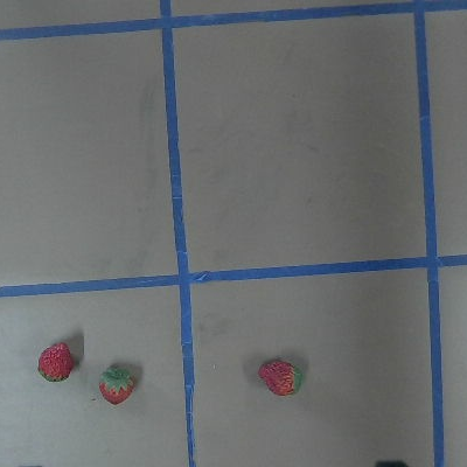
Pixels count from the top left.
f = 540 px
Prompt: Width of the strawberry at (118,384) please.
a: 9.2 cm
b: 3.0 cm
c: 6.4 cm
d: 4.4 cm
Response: b

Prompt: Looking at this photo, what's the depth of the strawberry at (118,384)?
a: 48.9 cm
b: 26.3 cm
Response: a

